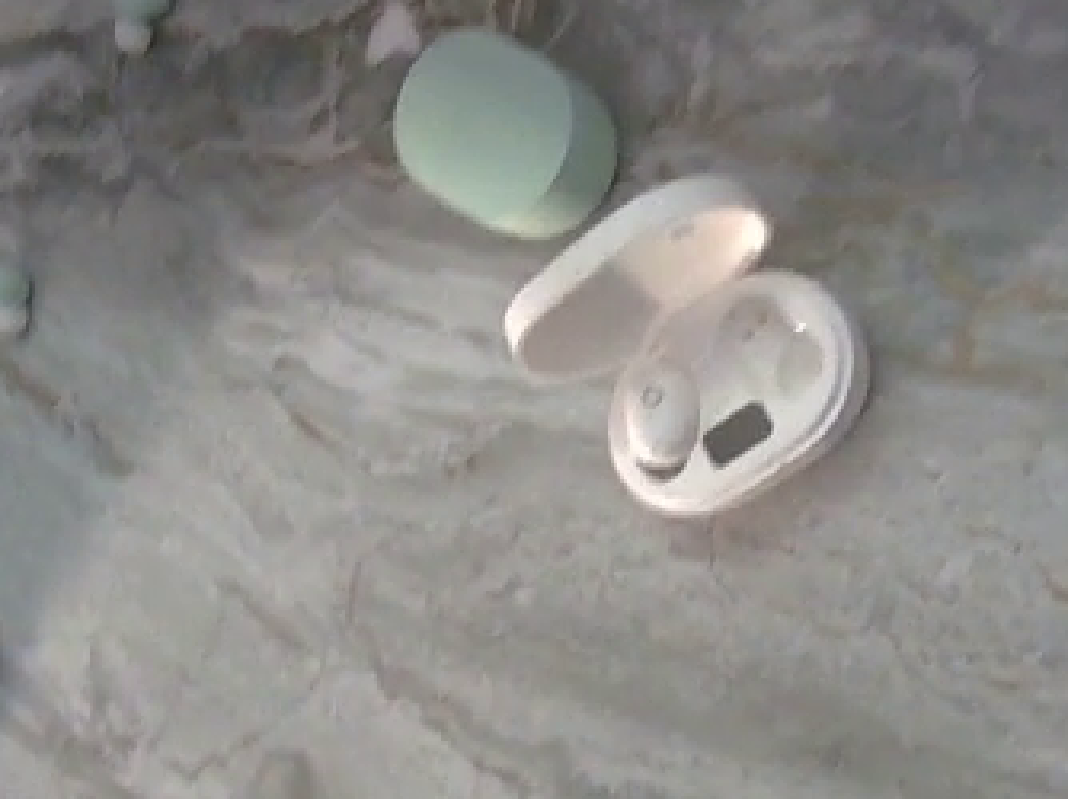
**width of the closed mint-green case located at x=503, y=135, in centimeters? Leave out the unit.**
4.1

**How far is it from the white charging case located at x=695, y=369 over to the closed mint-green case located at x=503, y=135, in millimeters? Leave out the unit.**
75

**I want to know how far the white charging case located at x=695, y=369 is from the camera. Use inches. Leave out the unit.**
10.4

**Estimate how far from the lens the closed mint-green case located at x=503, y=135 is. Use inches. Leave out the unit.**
11.4

